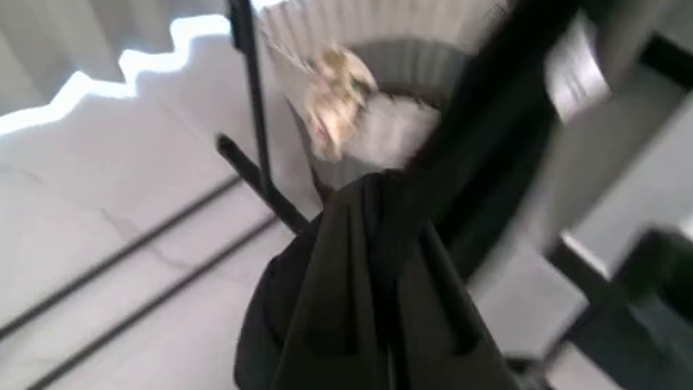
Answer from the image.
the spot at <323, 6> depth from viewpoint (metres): 0.94
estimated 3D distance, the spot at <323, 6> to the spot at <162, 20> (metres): 0.61
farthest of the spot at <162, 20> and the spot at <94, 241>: spot at <162, 20>
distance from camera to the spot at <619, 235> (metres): 0.98
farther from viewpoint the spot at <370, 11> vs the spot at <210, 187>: spot at <210, 187>
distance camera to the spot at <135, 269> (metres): 1.07
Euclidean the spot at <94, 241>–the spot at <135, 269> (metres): 0.13
